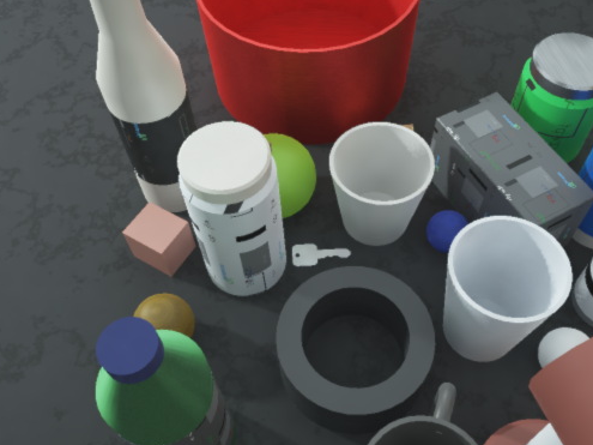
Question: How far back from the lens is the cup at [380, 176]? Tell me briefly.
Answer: Somewhere near 21 inches.

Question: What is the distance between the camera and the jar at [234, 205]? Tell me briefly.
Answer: 16 inches.

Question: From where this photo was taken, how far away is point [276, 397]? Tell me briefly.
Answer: The camera is 18 inches from point [276, 397].

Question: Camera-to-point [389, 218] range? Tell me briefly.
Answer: 19 inches, roughly.

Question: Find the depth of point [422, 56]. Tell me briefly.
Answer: 26 inches or so.

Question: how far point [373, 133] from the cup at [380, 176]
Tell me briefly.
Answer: ~2 inches

